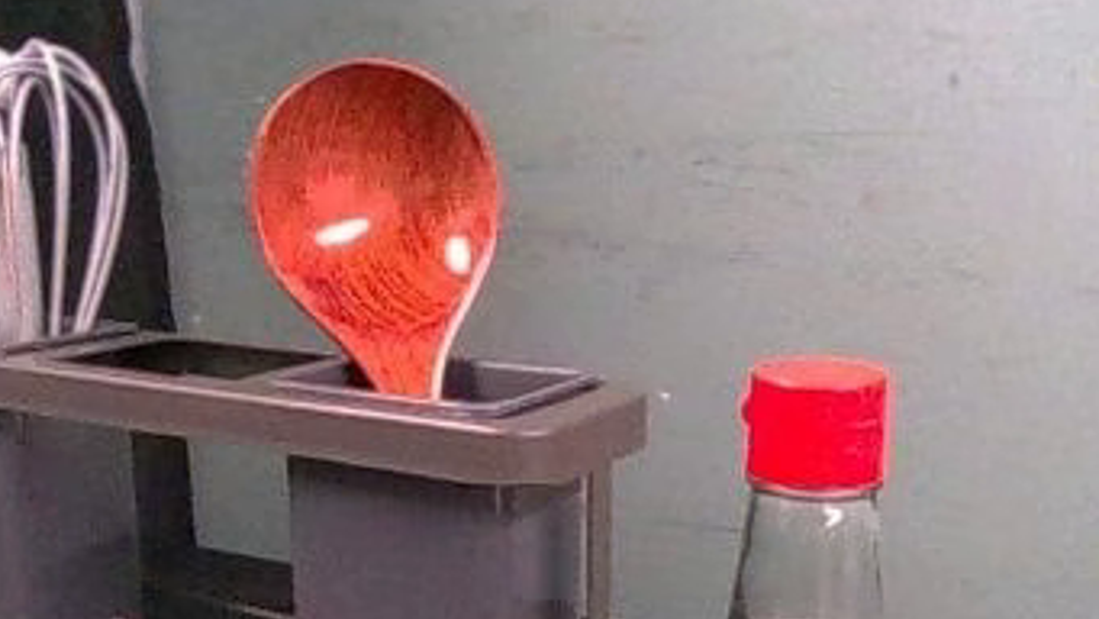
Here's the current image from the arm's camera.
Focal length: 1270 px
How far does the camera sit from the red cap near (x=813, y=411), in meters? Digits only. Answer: 0.252
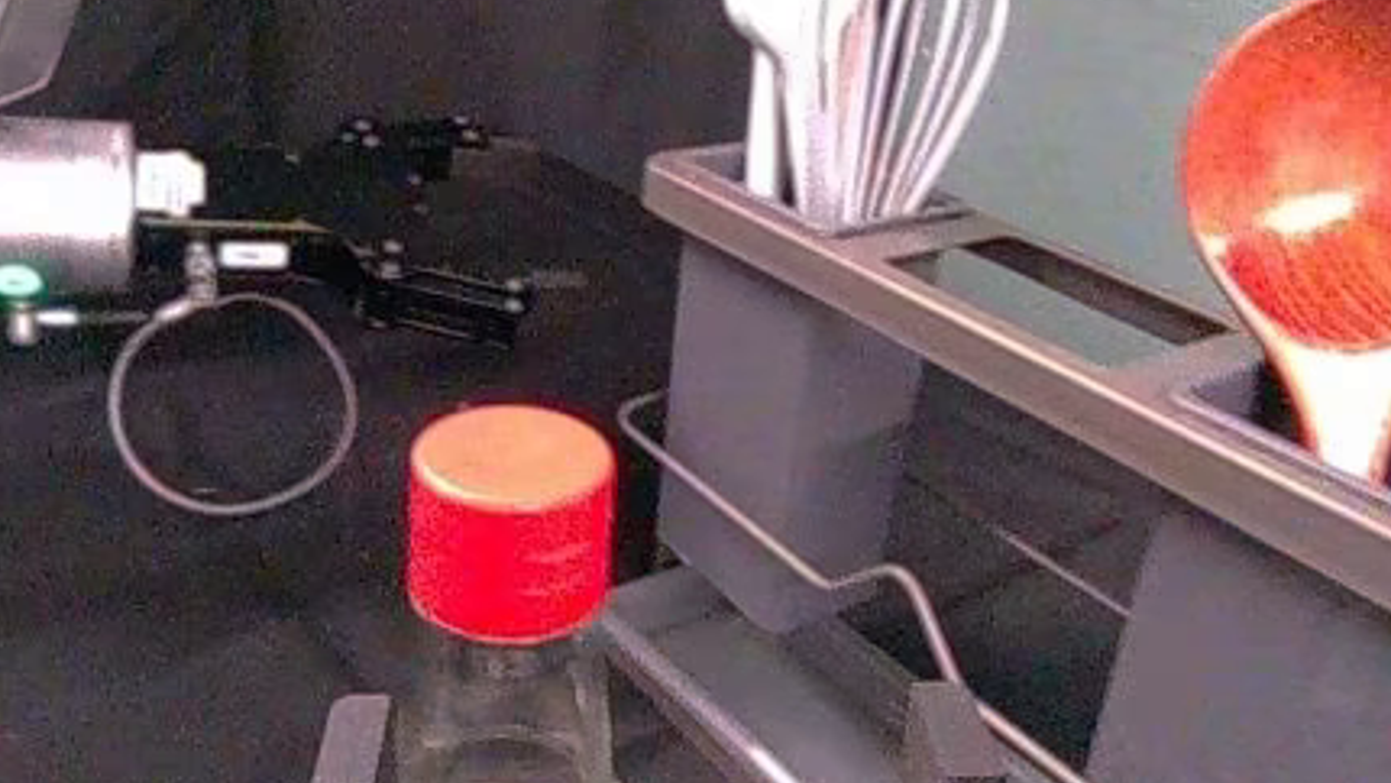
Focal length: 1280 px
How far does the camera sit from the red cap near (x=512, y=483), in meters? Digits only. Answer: 0.176
